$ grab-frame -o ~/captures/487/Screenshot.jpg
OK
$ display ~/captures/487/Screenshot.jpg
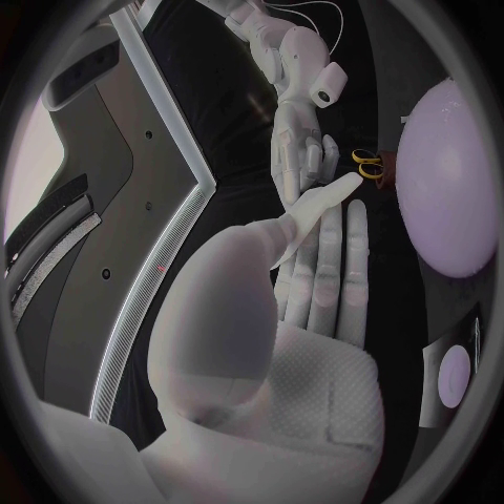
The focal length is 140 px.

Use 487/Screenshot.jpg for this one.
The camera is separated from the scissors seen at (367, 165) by 25.6 centimeters.
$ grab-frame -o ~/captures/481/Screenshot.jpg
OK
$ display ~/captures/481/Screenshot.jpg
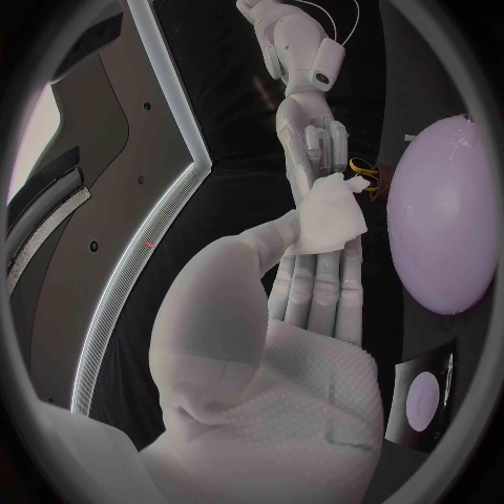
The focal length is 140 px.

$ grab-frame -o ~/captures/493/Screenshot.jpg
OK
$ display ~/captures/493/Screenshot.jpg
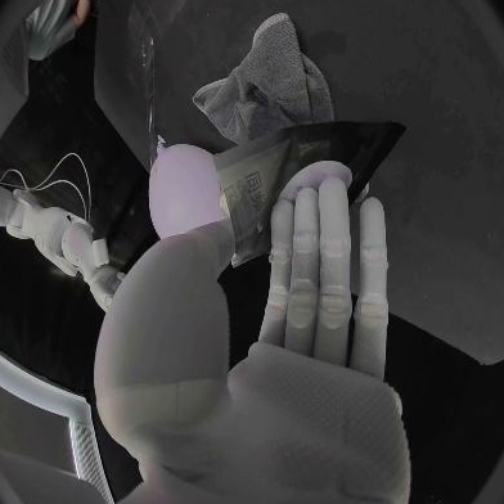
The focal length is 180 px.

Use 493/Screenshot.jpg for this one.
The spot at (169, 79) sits 21.6 centimeters from the camera.
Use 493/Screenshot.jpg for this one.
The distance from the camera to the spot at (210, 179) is 24.9 centimeters.
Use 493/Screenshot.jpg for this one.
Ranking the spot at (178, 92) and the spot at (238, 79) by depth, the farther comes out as the spot at (178, 92).
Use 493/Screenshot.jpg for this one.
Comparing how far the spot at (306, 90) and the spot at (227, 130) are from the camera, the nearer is the spot at (306, 90).
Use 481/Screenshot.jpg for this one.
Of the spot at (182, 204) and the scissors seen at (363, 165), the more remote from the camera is the spot at (182, 204).
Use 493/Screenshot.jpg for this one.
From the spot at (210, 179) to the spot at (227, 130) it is 6.4 centimeters.
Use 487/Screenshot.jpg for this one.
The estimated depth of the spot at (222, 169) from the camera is 138.2 centimeters.
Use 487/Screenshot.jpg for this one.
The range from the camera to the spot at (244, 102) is 78.9 centimeters.
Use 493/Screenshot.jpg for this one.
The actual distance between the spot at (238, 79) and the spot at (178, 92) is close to 15.4 centimeters.
